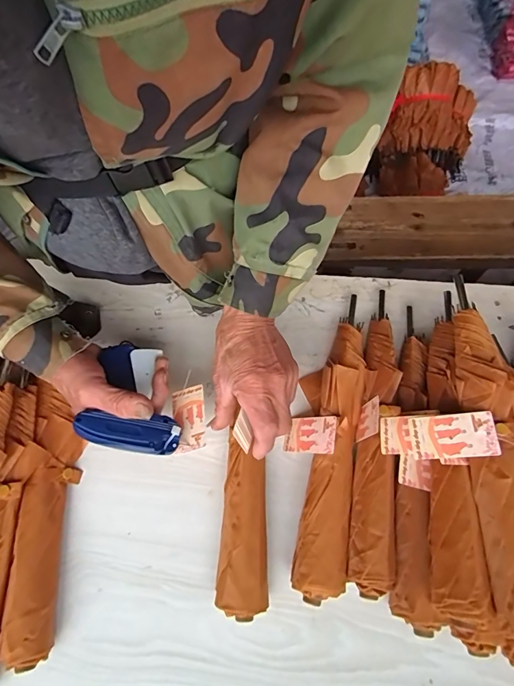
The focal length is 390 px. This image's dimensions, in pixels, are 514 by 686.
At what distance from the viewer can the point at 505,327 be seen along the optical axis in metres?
0.525

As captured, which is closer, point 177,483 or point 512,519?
point 512,519

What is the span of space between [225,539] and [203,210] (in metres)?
0.332

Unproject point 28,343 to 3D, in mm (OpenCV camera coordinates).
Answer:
(-231, 0, 397)

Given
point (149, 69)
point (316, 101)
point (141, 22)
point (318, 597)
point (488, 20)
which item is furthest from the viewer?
point (488, 20)

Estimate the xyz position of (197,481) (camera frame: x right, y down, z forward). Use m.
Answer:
(-0.069, 0.162, 0.460)

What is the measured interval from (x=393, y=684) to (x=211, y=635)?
0.589 feet

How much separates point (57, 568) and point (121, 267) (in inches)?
12.57

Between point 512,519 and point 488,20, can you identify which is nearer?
point 512,519

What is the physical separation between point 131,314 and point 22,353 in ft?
0.569

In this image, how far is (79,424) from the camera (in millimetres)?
384

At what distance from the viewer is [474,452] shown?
0.364 meters

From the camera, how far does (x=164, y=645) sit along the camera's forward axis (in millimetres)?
392

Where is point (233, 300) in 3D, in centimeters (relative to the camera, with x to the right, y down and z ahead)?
(-2.4, -4.3, 40.5)

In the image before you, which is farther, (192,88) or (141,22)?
(192,88)

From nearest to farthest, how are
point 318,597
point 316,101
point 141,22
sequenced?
1. point 141,22
2. point 316,101
3. point 318,597

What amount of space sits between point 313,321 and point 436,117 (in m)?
1.344

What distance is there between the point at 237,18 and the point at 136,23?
0.050 metres

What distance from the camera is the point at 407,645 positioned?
0.387m

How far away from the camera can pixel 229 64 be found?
22.0cm

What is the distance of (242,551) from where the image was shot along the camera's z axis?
0.389 metres

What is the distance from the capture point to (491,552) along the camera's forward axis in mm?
348

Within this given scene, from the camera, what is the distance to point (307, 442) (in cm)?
44.3
